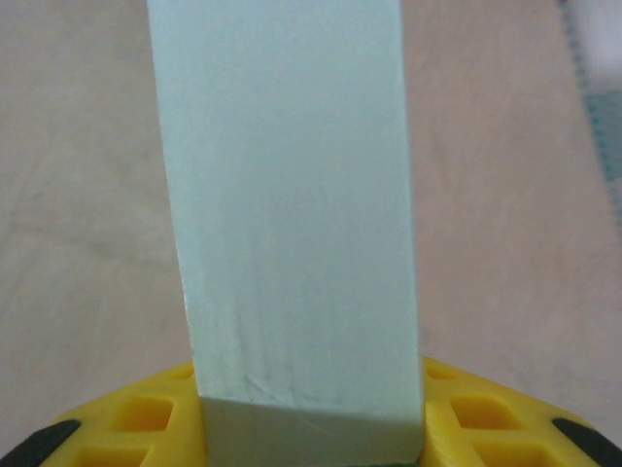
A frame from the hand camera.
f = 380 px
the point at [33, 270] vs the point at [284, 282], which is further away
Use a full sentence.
Between the point at [33, 270] and the point at [284, 282], the greater distance from the camera belongs to the point at [33, 270].
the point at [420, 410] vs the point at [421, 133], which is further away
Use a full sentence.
Between the point at [420, 410] and the point at [421, 133], the greater distance from the camera belongs to the point at [421, 133].
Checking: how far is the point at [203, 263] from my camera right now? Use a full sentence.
From where the picture was taken, the point at [203, 263] is about 6.5 cm away.
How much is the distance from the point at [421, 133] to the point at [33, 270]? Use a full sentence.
The point at [33, 270] lies at a distance from the point at [421, 133] of about 22.3 cm.
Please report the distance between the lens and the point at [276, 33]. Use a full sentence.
In this image, the depth of the point at [276, 33] is roughly 6.0 cm.
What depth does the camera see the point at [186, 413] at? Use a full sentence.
The point at [186, 413] is at a depth of 6.6 cm.
